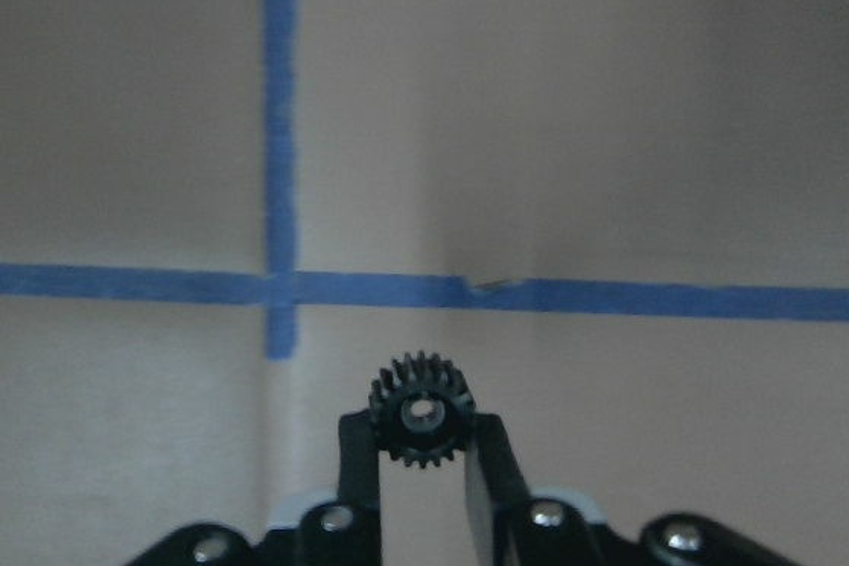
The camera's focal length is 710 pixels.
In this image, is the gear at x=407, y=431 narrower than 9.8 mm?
no
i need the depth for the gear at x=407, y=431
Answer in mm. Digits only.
147
